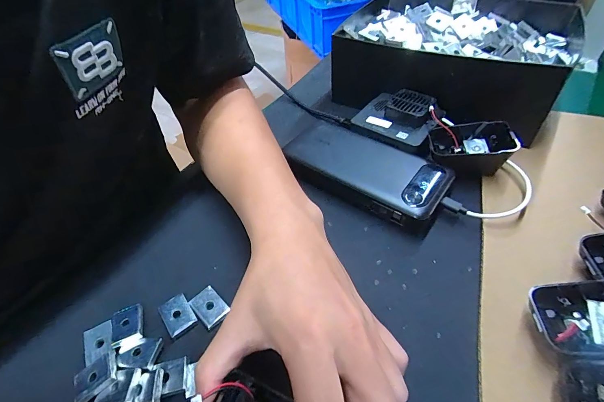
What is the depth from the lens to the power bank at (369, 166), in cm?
32.1
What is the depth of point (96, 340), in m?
0.226
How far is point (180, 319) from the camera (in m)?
0.235
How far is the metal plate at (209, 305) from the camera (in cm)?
24.1
